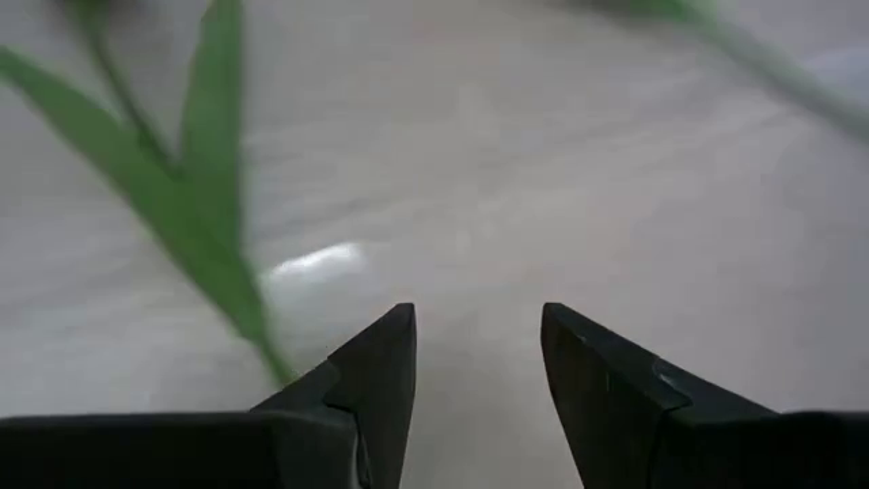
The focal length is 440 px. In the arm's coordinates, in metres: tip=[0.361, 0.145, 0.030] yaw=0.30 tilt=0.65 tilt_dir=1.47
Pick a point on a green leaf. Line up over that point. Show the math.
Green leaf: at (205, 231)
Spot straight below the gripper: (448, 331)
Offset right in the picture ~ -0.069 m
Offset up in the picture ~ 0.027 m
Picture right, in the arm's axes = (cos(yaw), sin(yaw)) = (cos(0.30), sin(0.30)) = (0.955, 0.296)
Picture up, in the arm's axes = (-sin(yaw), cos(yaw)) = (-0.296, 0.955)
Move = offset right * picture right + offset up * picture up = -0.069 * (0.955, 0.296) + 0.027 * (-0.296, 0.955) = (-0.074, 0.005) m
Goal = tip + move = (0.361, 0.145) + (-0.074, 0.005) = (0.287, 0.150) m
Distance to move = sqrt((-0.074)**2 + 0.005**2) = 0.074 m
Lined up already (within 0.02 m)? 0.074 >= 0.02, so no
